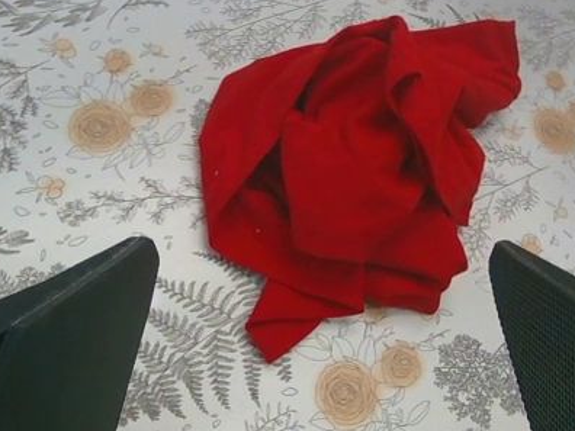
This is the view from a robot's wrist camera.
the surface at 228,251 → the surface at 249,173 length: 0.052 meters
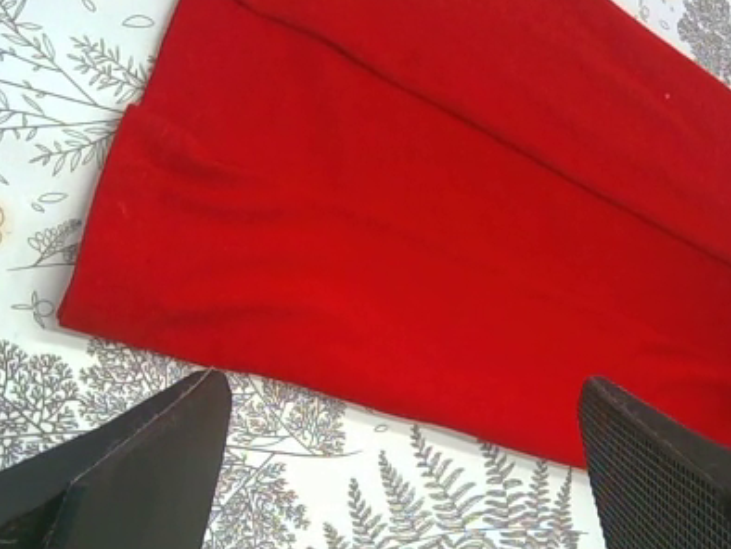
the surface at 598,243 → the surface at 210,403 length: 0.287 meters
